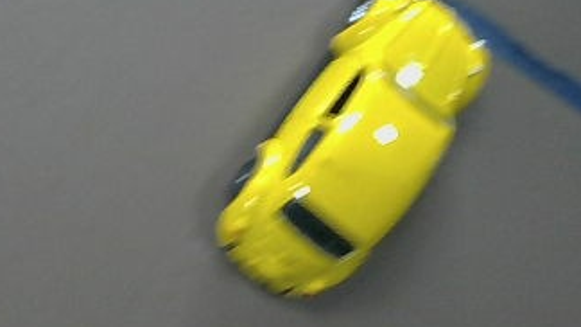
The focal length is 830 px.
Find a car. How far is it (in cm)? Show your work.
Pixel: (354, 153)
Edge pixels: (260, 283), (451, 9)
Size in pixels = √((451 − 260)² + (283 − 9)²) = 334 px
Real size ≈ 10.8 cm
Depth = focal length × real size ÷ size in pixels = 830 × 10.8 ÷ 334 = 26.8 cm
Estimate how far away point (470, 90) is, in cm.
27.5
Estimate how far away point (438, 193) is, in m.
0.295
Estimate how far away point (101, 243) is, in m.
0.270
